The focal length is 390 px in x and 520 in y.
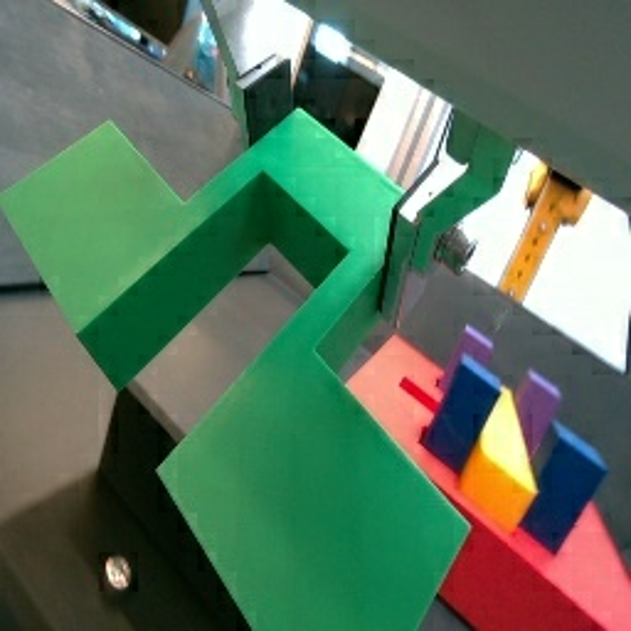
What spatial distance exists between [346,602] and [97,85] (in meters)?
0.428

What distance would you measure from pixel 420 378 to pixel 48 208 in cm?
35.0

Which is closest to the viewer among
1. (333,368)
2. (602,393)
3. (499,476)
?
(333,368)

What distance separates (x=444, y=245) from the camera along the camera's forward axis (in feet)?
0.372

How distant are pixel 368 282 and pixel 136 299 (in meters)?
0.074

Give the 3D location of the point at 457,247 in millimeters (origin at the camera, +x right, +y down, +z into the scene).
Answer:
(44, -15, 113)

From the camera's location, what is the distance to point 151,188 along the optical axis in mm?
136

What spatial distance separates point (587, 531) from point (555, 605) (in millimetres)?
118

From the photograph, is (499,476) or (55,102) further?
(55,102)

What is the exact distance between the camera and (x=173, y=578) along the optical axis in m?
0.176

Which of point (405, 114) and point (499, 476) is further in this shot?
point (405, 114)

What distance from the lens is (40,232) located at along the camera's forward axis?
12.7cm

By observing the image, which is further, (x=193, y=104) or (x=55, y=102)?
(x=193, y=104)

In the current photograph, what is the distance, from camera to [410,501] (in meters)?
0.091

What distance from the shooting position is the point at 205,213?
0.132m

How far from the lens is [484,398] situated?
26.9 cm

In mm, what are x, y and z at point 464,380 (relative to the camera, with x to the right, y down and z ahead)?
(111, 35, 273)

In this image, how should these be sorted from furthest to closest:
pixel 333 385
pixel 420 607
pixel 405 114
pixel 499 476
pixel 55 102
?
1. pixel 405 114
2. pixel 55 102
3. pixel 499 476
4. pixel 333 385
5. pixel 420 607

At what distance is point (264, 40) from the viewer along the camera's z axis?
143 millimetres

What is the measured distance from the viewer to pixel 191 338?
35.5 cm

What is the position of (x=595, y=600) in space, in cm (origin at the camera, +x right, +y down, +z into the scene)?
(17.9, 13.4, 23.9)

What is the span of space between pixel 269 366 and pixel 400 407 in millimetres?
235

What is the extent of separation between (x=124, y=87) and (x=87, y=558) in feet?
1.236
